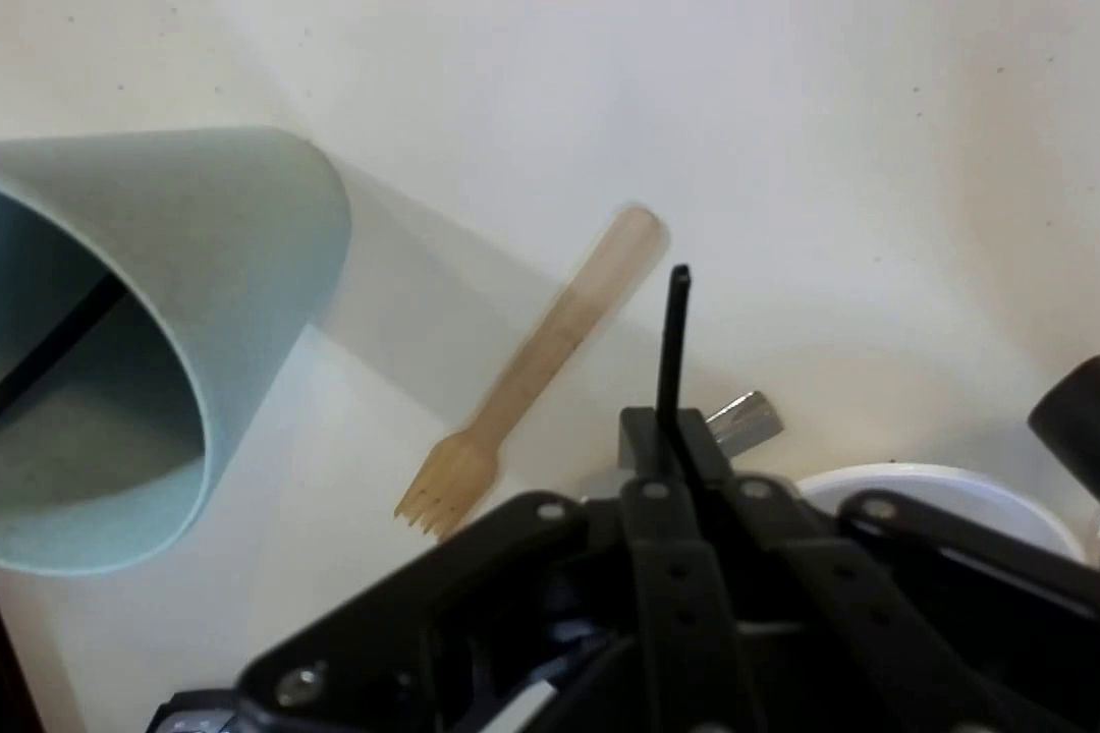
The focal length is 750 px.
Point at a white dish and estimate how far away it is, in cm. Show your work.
Location: (953, 491)
Edge pixels: (816, 475), (1063, 523)
Apparent span = √((1063 - 816)² + (523 - 475)²) = 252 px
Real span ≈ 8.3 cm
Distance = focal length · real span / apparent span = 750 · 8.3 / 252 = 24.7 cm
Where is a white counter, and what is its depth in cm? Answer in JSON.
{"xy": [504, 123], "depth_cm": 22.8}
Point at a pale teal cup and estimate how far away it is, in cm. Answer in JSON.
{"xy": [270, 233], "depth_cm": 17.2}
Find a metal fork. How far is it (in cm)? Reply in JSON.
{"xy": [745, 424], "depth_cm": 26.2}
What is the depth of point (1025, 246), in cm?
22.5
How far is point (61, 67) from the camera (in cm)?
23.8
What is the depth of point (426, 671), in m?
0.089
